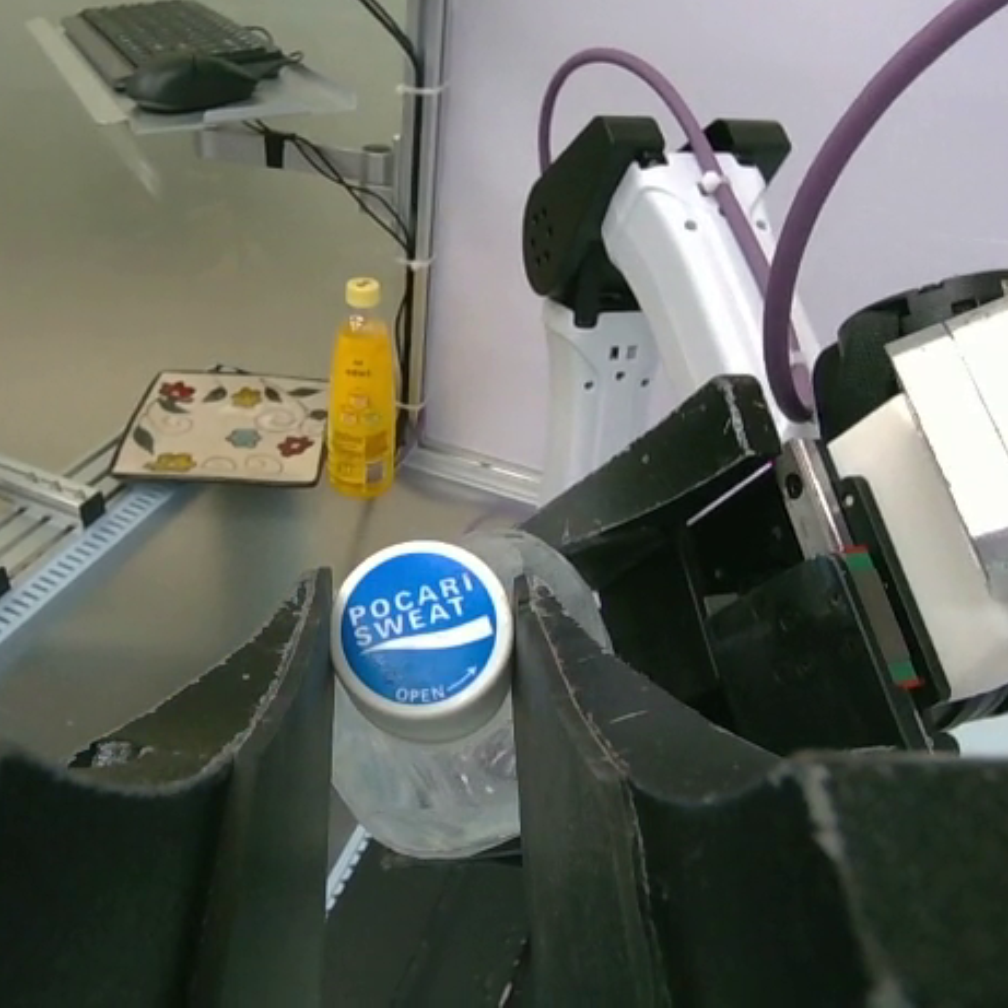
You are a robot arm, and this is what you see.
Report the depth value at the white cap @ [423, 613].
11.8 centimetres
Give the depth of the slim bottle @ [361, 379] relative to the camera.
79.6 centimetres
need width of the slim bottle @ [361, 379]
6.0 centimetres
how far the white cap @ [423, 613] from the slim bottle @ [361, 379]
69.1 centimetres
